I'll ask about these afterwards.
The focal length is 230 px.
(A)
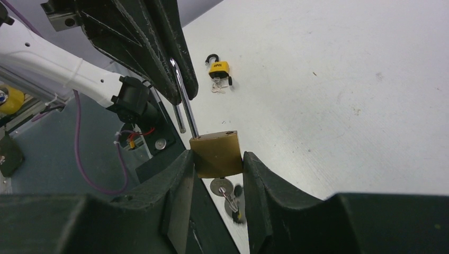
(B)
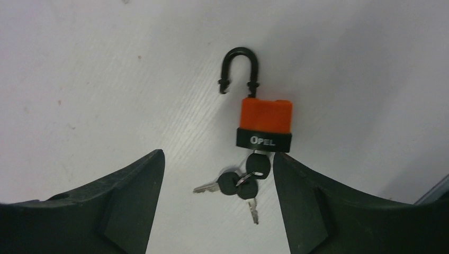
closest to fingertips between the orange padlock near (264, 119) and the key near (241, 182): orange padlock
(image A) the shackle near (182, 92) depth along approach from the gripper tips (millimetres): 21
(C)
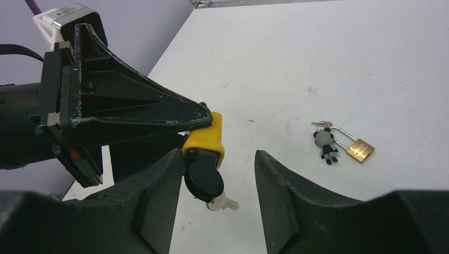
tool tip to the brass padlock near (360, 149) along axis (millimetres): 112
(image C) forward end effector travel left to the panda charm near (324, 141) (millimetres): 133
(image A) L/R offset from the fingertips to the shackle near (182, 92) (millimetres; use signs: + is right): -21
